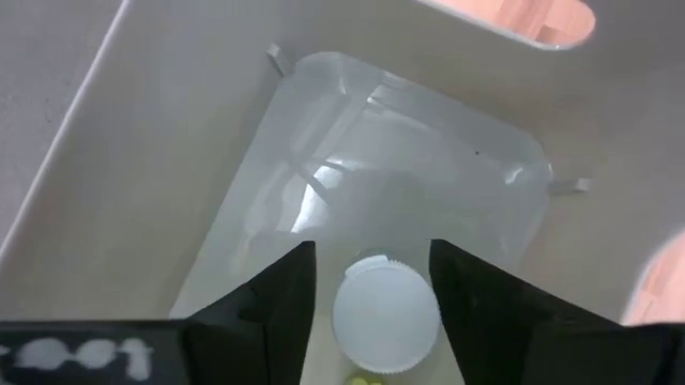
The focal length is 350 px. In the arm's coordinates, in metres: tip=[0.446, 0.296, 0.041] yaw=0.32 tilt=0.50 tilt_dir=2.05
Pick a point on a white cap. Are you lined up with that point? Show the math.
White cap: at (386, 311)
Where the gripper would land: (377, 256)
Offset right in the image ≈ 0.002 m
Offset up in the image ≈ -0.012 m
Image right, in the arm's axes = (cos(yaw), sin(yaw)) = (cos(0.32), sin(0.32)) = (0.949, 0.315)
Image up, in the arm's axes = (-sin(yaw), cos(yaw)) = (-0.315, 0.949)
Move = offset right × image right + offset up × image up = 0.002 × (0.949, 0.315) + (-0.012) × (-0.315, 0.949) = (0.006, -0.011) m
Target = tip + move = (0.446, 0.296) + (0.006, -0.011) = (0.452, 0.285) m
Length of the move = √(0.006² + (-0.011)²) = 0.013 m
Lined up (within 0.02 m)? 0.013 < 0.02, so yes
